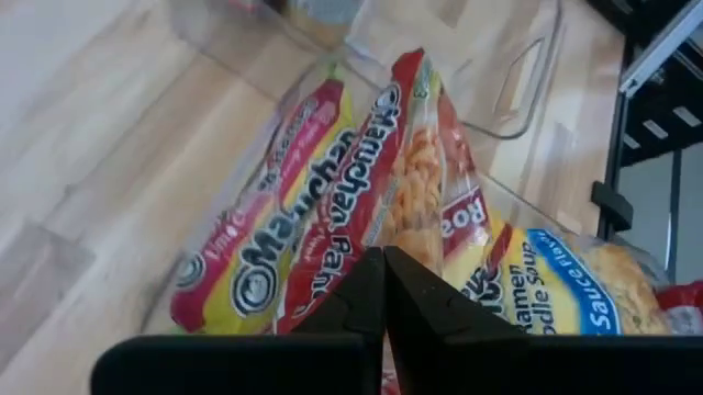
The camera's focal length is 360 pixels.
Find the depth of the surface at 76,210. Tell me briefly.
Depth: 201 millimeters.
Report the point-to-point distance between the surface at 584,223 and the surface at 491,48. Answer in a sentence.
That's roughly 208 millimeters.
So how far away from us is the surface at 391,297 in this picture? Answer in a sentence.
It's 89 millimeters away.
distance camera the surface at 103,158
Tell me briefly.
Roughly 214 millimeters from the viewpoint.
